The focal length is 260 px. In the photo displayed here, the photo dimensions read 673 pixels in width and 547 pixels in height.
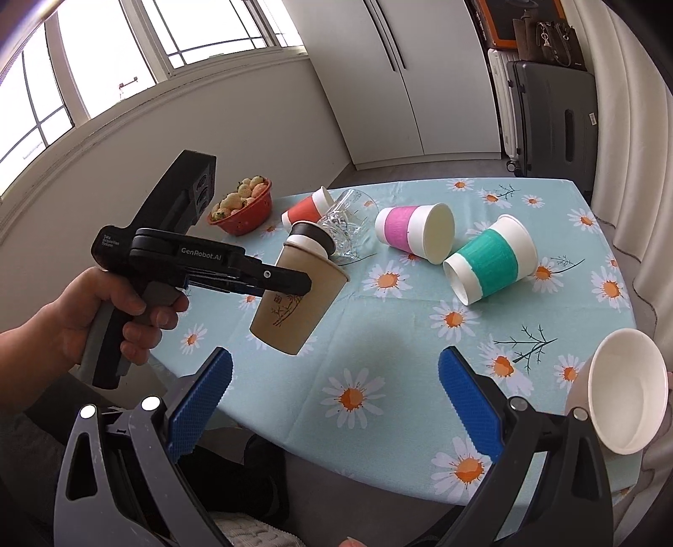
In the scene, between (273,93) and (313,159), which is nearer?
(273,93)

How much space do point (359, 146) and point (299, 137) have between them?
0.51 meters

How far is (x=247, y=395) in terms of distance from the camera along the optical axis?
281mm

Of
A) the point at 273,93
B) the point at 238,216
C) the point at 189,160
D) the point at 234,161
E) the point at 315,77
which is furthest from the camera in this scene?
the point at 315,77

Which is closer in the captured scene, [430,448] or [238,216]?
[430,448]

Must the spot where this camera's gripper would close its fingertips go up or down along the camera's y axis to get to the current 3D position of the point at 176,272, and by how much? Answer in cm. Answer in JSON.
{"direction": "up", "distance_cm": 4.2}

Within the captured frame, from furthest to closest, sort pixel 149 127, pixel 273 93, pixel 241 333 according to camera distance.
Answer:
1. pixel 273 93
2. pixel 149 127
3. pixel 241 333

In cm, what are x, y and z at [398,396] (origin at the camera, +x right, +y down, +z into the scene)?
(6.2, 11.0, 22.2)

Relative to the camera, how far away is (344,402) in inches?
9.31

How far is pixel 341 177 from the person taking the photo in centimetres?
161.8

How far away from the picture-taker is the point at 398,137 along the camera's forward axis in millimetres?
1419

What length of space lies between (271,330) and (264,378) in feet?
0.36

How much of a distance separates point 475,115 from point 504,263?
142.6 cm

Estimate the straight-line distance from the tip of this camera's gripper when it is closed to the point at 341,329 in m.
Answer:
0.18

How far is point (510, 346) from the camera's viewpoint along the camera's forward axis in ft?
0.68

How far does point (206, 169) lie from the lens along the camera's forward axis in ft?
0.59

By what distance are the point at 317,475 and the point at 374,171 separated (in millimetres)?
1690

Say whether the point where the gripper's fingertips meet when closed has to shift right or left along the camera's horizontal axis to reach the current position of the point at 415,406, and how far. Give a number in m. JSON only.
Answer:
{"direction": "right", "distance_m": 0.074}

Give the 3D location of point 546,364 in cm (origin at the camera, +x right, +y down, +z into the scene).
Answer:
(20.2, 8.1, 17.3)

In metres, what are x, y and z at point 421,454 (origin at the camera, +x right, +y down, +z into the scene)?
(0.075, 0.149, 0.174)

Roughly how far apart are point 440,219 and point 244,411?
1.084 feet

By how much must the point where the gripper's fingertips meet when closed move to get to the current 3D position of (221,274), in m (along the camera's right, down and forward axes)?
(-0.072, -0.040, 0.025)

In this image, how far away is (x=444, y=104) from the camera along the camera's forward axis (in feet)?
3.69

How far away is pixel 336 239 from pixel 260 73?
1159 millimetres

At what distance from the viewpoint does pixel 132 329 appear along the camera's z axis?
15.4cm

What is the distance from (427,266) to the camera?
1.052ft
